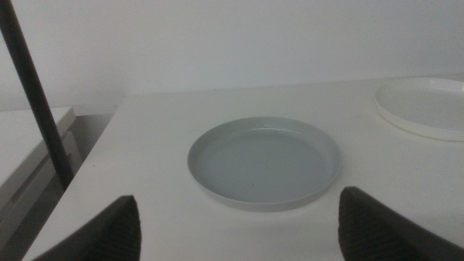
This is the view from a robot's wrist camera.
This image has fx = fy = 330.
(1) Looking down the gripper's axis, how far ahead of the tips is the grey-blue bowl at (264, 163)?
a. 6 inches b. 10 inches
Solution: b
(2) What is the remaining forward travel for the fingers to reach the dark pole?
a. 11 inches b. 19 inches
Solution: a
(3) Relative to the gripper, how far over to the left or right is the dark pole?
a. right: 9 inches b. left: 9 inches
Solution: b
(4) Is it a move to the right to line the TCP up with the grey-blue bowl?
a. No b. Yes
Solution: b
